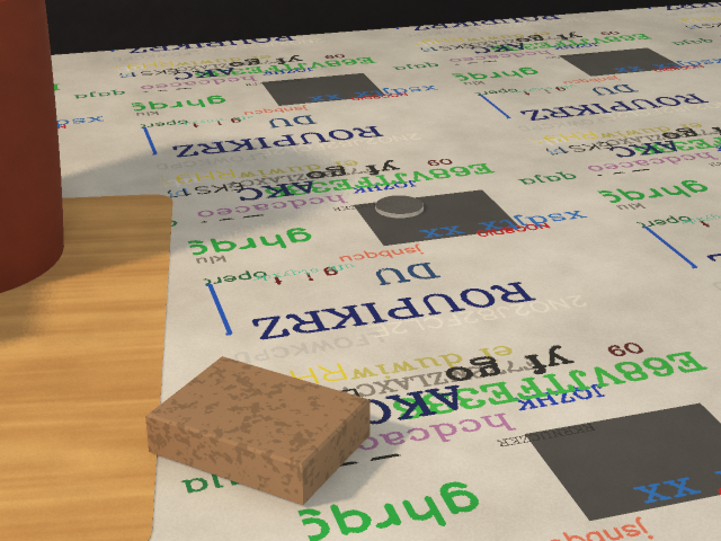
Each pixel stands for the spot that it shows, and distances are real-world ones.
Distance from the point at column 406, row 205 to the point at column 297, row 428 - 20 cm
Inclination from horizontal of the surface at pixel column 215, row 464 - 90 deg
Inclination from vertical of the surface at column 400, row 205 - 90 deg
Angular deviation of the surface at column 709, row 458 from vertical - 90 deg
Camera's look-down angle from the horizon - 26 deg
